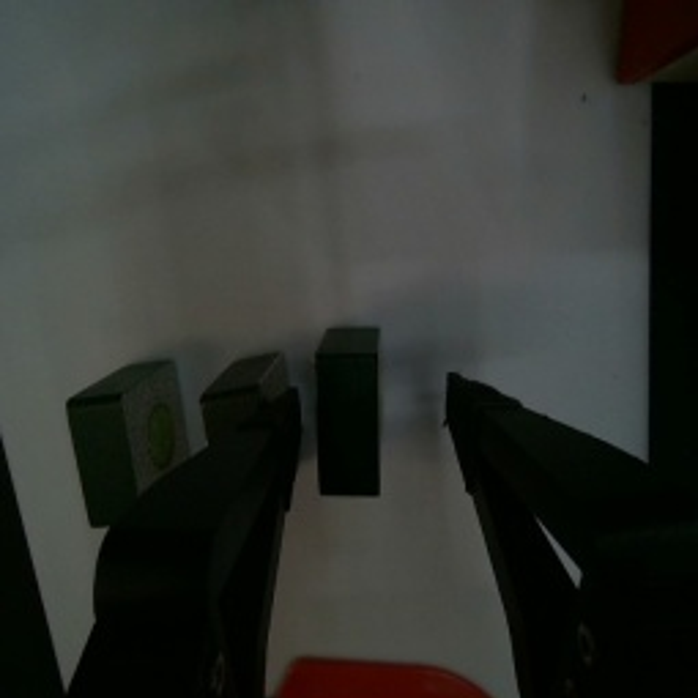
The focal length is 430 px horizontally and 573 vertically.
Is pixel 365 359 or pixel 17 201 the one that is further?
pixel 17 201

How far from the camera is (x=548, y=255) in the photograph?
16.0 centimetres

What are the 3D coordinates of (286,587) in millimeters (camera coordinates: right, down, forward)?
(-28, 80, 191)

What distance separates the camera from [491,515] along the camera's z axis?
0.114m

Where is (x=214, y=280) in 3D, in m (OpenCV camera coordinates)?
(-0.053, -0.020, 0.170)

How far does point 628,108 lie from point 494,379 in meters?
0.086

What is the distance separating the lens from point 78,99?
16.3 centimetres

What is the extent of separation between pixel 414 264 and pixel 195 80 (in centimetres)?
9.6

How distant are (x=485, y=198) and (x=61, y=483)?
20.2 cm

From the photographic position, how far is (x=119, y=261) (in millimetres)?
172

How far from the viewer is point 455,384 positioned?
0.134 metres

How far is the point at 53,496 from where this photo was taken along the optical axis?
0.631 feet

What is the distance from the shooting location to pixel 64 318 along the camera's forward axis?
178mm

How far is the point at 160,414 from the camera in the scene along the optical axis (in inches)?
6.48

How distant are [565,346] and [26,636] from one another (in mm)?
260

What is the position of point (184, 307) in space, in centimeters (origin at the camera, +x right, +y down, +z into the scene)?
(-6.6, -1.2, 17.3)

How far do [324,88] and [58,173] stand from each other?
108 mm

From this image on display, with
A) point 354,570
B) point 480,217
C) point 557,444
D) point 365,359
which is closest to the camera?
point 557,444

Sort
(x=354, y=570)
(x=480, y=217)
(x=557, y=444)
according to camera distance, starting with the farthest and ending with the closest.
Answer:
(x=354, y=570) → (x=480, y=217) → (x=557, y=444)

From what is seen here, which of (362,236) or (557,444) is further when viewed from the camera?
(362,236)

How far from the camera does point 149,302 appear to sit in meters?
0.174

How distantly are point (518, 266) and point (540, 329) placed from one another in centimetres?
2.1

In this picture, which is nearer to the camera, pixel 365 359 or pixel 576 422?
pixel 365 359
